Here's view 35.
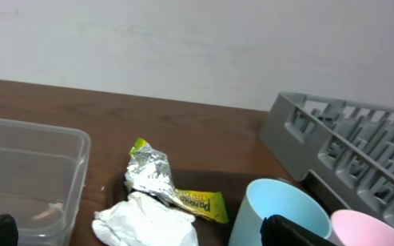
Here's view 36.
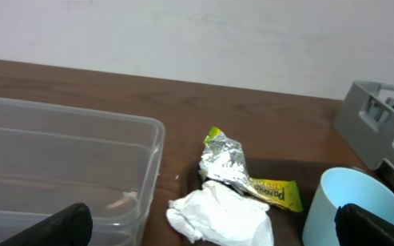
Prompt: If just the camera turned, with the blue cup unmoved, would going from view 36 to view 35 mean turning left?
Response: No

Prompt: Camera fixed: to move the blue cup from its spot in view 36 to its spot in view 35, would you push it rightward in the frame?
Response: No

